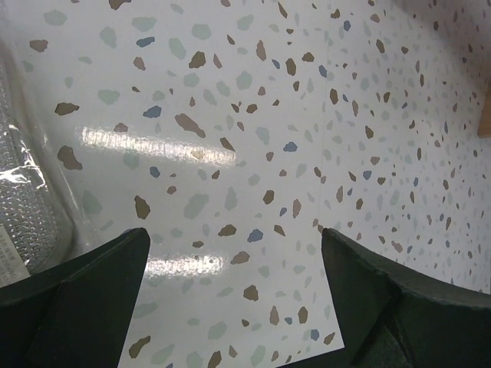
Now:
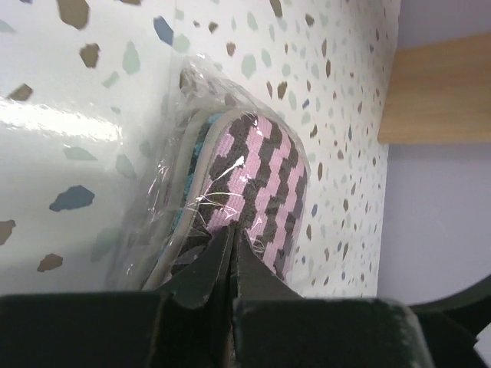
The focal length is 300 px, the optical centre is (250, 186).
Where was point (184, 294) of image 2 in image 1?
on the gripper
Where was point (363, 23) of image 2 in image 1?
[453, 42]
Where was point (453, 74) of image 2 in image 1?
out of view
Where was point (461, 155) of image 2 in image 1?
out of view
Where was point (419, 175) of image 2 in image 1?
out of view
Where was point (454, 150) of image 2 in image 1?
out of view
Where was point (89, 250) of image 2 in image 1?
[296, 170]
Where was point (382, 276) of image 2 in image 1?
out of view
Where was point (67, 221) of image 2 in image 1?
[289, 155]
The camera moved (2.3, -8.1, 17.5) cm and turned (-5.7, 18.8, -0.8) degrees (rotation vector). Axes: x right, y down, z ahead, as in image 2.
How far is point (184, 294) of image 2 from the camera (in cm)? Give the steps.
Same point in image 1: it moves with the camera, so can't triangulate
Depth by eye ≈ 7.3 cm
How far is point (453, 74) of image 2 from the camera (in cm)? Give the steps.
Same point in image 1: out of view, so can't triangulate
Depth by eye ≈ 46.4 cm
